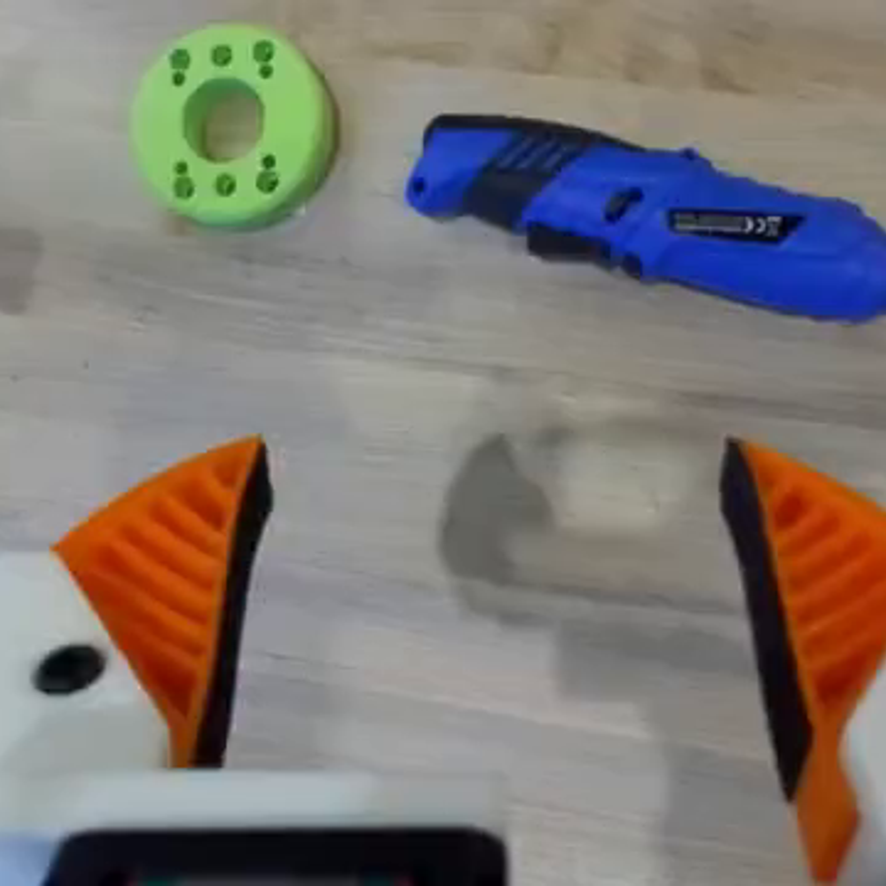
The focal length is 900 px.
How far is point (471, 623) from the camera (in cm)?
39.8
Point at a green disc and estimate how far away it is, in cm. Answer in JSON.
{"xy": [232, 193], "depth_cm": 39.9}
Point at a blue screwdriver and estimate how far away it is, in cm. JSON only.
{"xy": [616, 205], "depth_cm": 35.4}
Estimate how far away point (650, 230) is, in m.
0.35
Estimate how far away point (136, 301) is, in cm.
41.7
